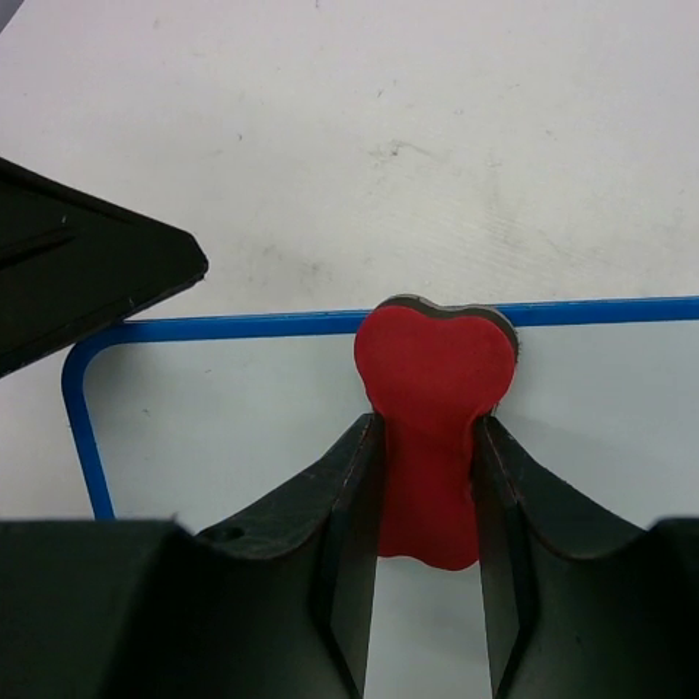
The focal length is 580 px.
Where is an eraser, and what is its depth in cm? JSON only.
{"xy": [433, 364], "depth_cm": 13.5}
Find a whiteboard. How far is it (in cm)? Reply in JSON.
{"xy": [666, 423], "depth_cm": 15.4}
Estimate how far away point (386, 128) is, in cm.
34.5
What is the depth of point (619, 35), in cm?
35.8
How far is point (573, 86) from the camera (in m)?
0.348
